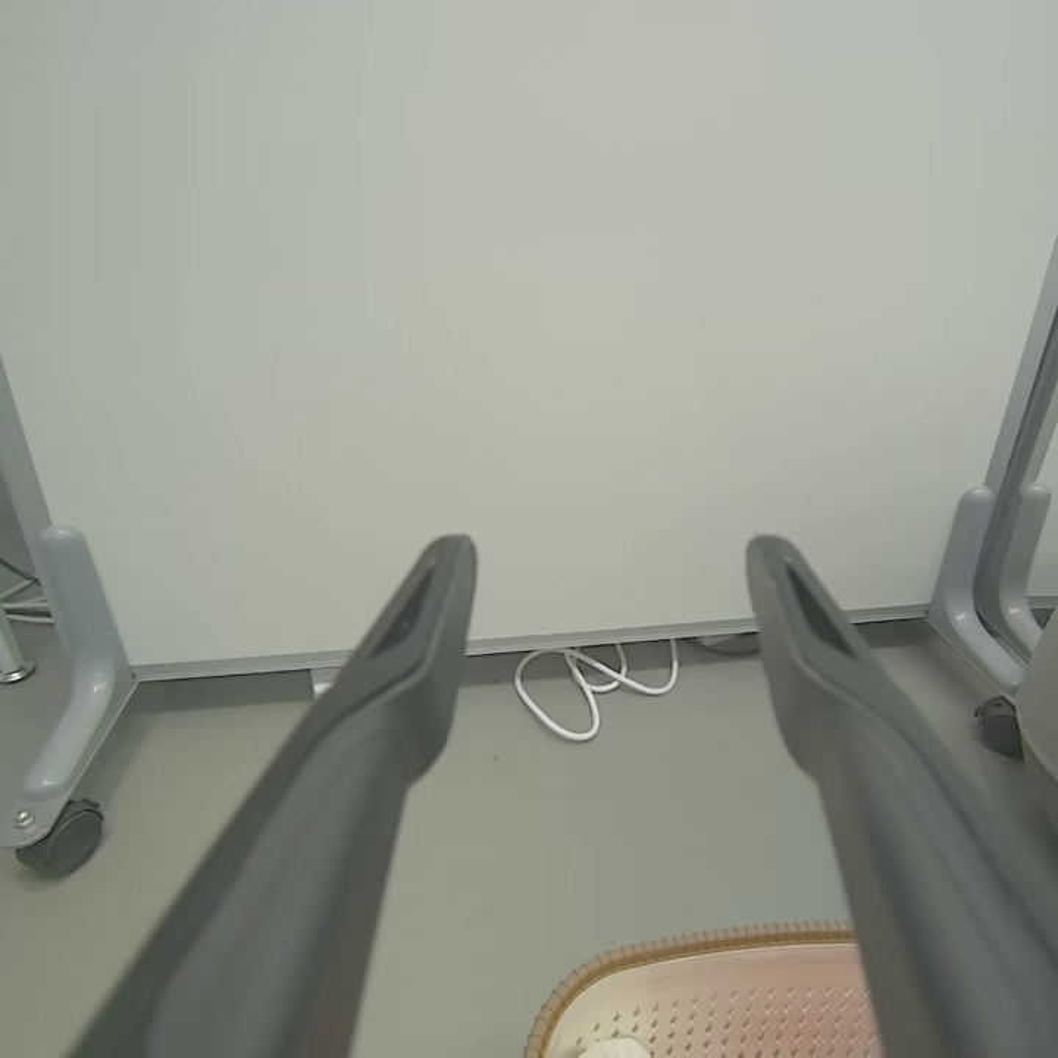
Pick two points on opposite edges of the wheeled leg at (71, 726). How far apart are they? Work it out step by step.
Physical size ≈ 27.2 cm
Edges: (52, 873), (93, 563)
Size in pixels = √((93 - 52)² + (873 - 563)²) = 313 px
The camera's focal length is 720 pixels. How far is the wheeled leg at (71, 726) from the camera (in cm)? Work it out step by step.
Distance = focal length · physical size / size in pixels = 720 · 27.2 / 313 = 62.6 cm
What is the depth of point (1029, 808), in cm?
70.8
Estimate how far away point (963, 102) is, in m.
0.627
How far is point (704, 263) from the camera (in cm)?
64.9
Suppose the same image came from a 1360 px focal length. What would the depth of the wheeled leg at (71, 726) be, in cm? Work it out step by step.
Distance = focal length · physical size / size in pixels = 1360 · 27.2 / 313 = 118.2 cm
